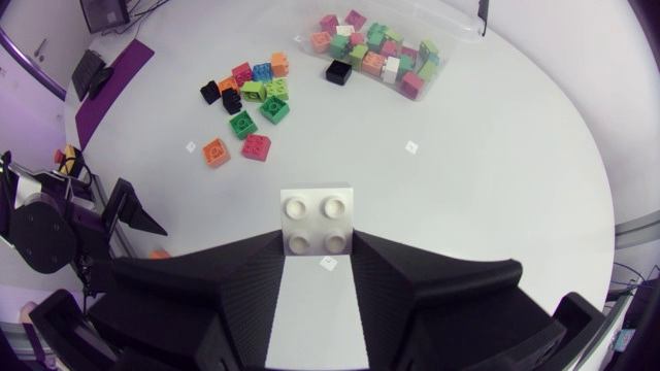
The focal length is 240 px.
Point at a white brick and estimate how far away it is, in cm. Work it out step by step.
Position in the image: (321, 221)
Edge pixels: (281, 220), (352, 220)
Span in pixels = 352 - 281 = 71 px
Physical span ~ 3.0 cm
Distance from the camera = focal length * physical span / span in pixels = 240 * 3.0 / 71 = 10.1 cm
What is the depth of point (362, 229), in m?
0.290
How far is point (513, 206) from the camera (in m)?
0.276
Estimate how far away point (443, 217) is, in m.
0.284
